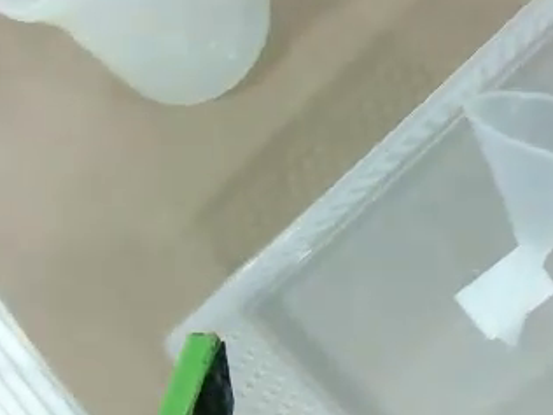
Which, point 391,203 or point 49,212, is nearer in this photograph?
point 391,203

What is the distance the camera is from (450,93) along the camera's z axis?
0.893 feet

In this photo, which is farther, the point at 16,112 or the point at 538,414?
the point at 16,112

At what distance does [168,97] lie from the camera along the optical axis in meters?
0.368

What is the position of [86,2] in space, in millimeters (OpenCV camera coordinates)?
(-76, -78, 233)

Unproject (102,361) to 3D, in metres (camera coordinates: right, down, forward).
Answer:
(-0.124, 0.107, 0.426)

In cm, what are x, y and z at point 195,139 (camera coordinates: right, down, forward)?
(-5.1, -4.1, 38.8)

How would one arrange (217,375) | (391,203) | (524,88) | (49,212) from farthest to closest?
(49,212)
(391,203)
(524,88)
(217,375)

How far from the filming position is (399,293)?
1.187 ft

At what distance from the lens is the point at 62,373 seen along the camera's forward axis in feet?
1.439

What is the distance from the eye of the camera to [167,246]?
40.1cm

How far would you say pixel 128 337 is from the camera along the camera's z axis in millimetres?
418

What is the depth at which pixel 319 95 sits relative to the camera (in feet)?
1.188

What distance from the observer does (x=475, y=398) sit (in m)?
0.356

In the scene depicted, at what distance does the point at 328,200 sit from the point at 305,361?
0.130 meters

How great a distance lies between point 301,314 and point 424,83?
0.155m

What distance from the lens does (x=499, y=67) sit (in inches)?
11.73

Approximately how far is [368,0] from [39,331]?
1.056 feet

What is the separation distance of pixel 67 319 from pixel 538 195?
1.059ft

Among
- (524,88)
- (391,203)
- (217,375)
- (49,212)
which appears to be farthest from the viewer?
(49,212)

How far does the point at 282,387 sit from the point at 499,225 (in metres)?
0.158

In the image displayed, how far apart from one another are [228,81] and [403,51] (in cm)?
10.2
